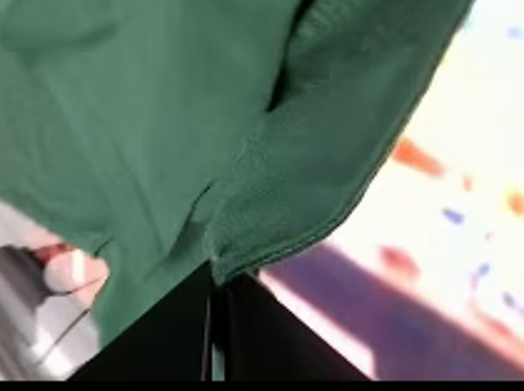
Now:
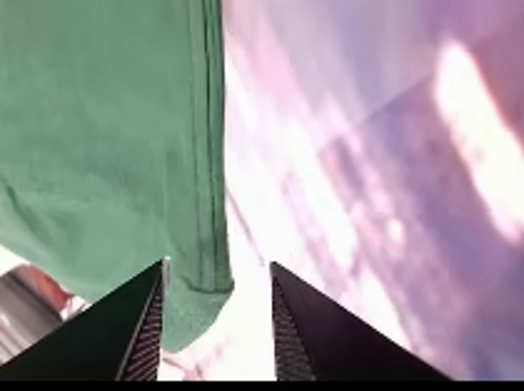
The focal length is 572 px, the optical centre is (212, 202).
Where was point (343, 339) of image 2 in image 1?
on the gripper
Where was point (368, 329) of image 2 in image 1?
on the gripper
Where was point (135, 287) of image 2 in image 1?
on the gripper
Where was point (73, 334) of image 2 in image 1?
on the gripper
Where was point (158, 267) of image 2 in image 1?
on the gripper
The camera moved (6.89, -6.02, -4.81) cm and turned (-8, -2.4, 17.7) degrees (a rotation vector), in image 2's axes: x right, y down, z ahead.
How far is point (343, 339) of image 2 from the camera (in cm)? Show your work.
Same point in image 1: it moves with the camera, so can't triangulate
Depth by eye: about 13.9 cm
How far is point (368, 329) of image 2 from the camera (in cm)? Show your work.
Same point in image 1: it moves with the camera, so can't triangulate
Depth by eye: about 14.4 cm
